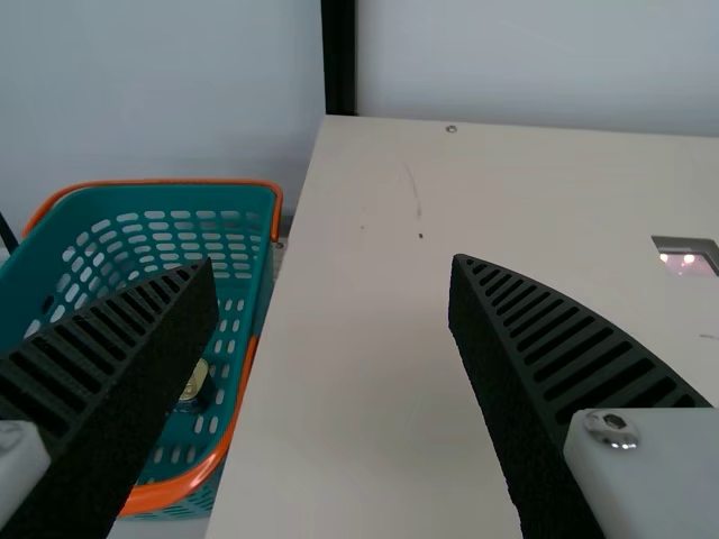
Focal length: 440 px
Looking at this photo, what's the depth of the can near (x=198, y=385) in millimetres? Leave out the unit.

511

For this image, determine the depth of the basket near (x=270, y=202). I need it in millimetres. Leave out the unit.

512

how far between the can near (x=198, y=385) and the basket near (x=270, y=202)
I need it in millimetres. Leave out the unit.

230

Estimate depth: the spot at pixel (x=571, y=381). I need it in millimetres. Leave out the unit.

83

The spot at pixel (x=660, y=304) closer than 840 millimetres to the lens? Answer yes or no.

Yes.

